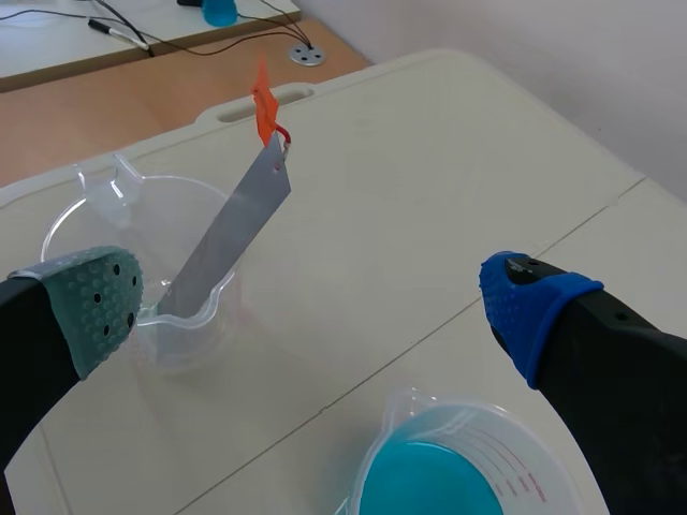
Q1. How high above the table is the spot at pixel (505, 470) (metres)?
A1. Its height is 0.05 meters.

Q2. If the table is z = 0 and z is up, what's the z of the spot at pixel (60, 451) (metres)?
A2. It's 0.00 meters up.

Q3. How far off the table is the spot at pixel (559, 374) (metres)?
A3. Its height is 0.17 meters.

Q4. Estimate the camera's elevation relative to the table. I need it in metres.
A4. It's 0.26 meters up.

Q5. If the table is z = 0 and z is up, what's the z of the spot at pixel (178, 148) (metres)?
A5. It's 0.00 meters up.

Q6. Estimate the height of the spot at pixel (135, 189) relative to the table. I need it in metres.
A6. It's 0.08 meters up.

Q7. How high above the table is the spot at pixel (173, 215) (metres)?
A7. It's 0.06 meters up.

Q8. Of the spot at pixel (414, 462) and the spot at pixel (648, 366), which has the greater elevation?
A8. The spot at pixel (648, 366) is higher.

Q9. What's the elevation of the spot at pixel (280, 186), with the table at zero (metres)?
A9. It's 0.12 meters up.

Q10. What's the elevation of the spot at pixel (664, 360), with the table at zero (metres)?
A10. It's 0.20 meters up.

